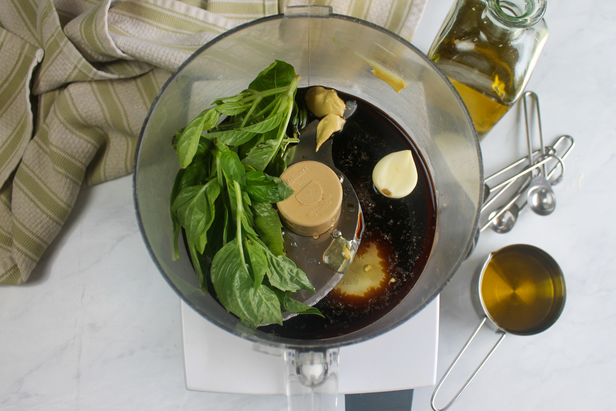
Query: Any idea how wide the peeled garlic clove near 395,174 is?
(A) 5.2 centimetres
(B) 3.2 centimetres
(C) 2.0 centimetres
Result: (B)
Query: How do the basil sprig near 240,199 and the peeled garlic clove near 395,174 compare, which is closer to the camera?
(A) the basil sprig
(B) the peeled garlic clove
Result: (A)
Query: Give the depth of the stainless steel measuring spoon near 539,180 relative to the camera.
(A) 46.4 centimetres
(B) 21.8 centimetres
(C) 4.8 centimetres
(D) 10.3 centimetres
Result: (A)
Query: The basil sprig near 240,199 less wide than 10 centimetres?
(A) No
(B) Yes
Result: (B)
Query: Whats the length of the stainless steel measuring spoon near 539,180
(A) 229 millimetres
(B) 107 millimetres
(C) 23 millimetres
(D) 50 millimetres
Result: (B)
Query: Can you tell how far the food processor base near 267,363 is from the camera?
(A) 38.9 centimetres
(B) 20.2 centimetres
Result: (A)
